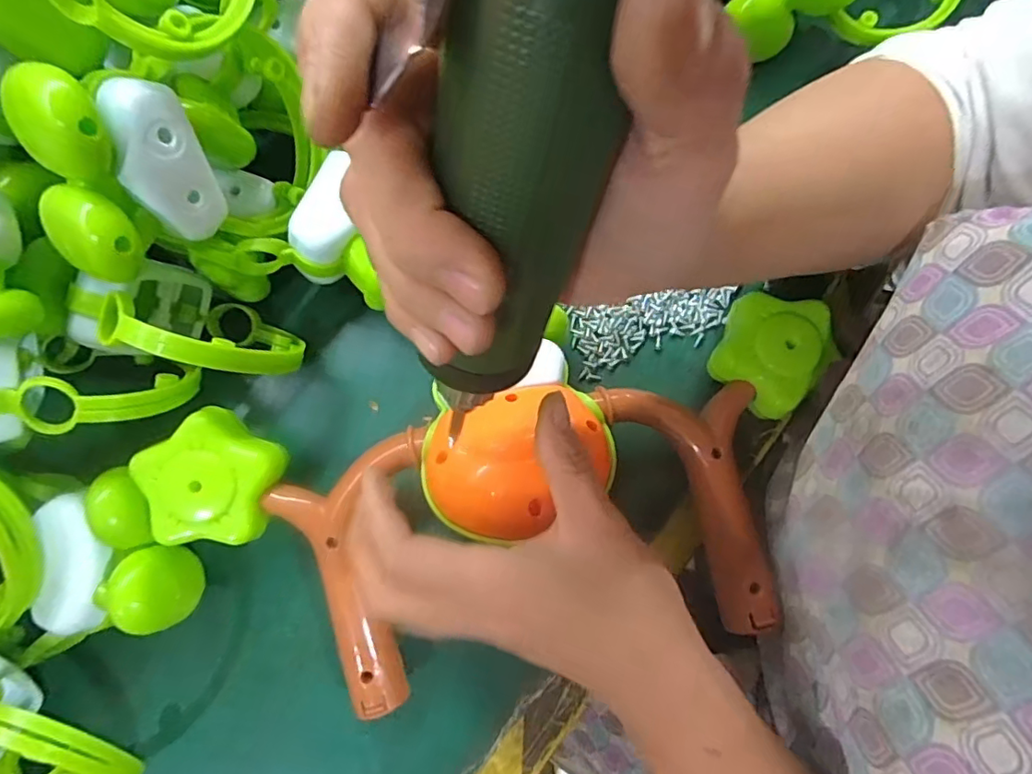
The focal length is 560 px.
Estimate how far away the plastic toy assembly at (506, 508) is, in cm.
27.9
